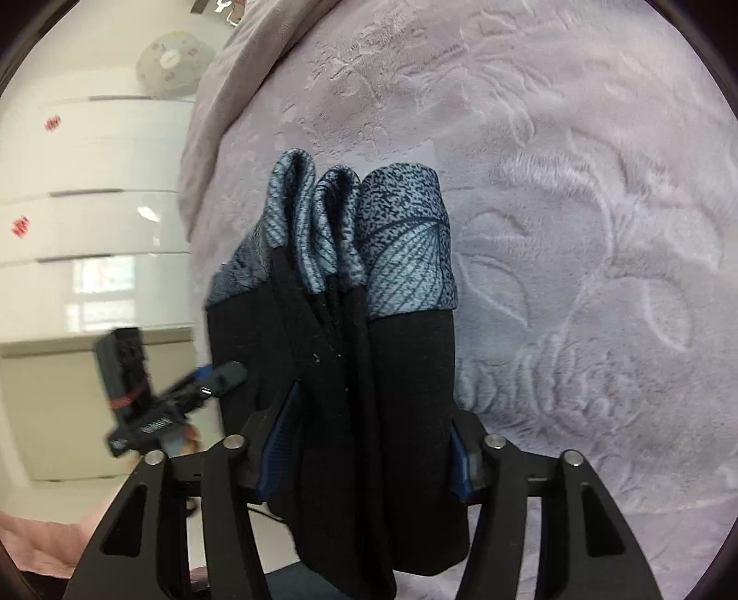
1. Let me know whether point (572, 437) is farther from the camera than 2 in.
yes
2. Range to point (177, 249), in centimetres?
Maybe 139.5 cm.
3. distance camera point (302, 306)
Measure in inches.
Around 4.1 in.
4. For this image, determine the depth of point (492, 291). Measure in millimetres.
Approximately 112 mm.
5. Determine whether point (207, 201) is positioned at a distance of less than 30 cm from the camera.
no
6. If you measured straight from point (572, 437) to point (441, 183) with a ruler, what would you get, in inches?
That's roughly 5.3 in.
